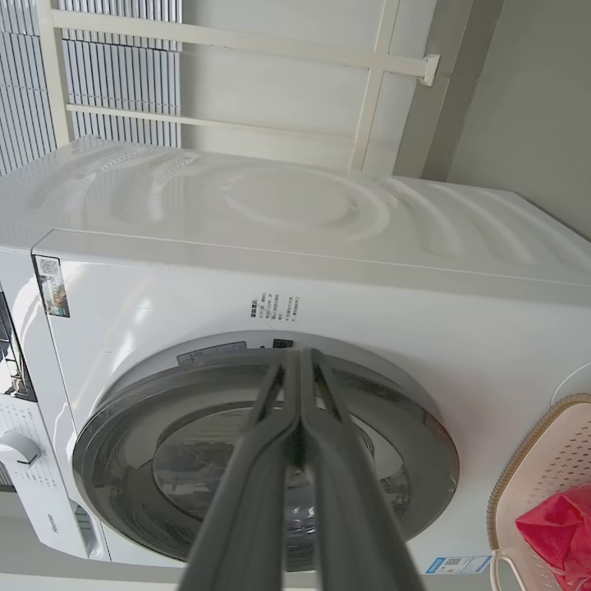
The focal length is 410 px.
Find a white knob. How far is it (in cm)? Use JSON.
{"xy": [15, 450], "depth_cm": 48.4}
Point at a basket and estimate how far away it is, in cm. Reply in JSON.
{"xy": [540, 470], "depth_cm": 49.5}
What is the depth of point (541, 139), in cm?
69.8
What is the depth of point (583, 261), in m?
0.477
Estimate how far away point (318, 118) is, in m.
1.101
